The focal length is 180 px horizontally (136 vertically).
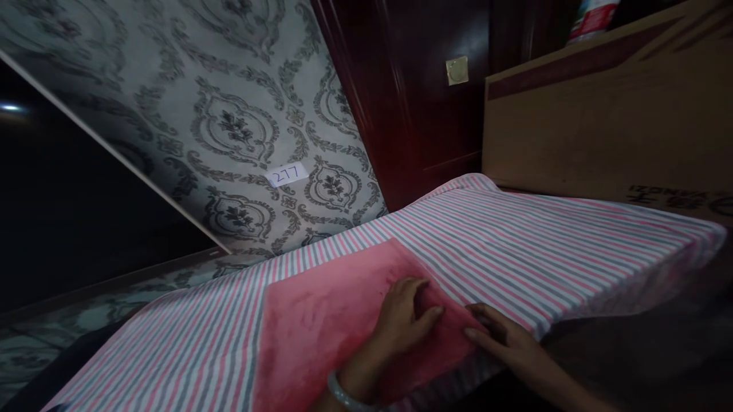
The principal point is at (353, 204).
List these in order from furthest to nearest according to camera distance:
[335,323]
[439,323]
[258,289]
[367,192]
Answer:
[367,192] → [258,289] → [335,323] → [439,323]

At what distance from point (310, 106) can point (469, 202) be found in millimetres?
696

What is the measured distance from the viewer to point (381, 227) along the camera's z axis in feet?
2.26

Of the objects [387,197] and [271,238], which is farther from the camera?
[387,197]

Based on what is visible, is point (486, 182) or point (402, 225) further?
point (486, 182)

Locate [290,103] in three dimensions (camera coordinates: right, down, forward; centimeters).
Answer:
(-18.3, -39.0, 53.6)

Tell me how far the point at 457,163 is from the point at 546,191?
384mm

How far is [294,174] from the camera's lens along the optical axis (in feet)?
2.05

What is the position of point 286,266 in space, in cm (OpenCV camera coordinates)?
(-22.8, 26.8, 62.7)

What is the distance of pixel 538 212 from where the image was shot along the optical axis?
557mm

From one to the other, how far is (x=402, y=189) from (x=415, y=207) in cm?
11.6

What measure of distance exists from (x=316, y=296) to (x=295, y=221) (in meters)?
0.39

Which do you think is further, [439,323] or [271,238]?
[271,238]

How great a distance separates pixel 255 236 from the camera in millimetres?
684

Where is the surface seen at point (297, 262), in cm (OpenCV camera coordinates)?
(-18.8, 25.2, 62.7)

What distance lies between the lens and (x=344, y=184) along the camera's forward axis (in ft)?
2.30

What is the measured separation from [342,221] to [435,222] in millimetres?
353

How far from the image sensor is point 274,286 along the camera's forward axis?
45.0cm

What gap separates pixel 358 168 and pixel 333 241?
0.37 m

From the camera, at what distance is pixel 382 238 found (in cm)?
61.4

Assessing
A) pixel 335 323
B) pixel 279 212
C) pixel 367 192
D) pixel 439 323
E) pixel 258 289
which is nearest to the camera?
pixel 439 323

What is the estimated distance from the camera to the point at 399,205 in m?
0.83

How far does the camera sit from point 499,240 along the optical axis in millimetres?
488
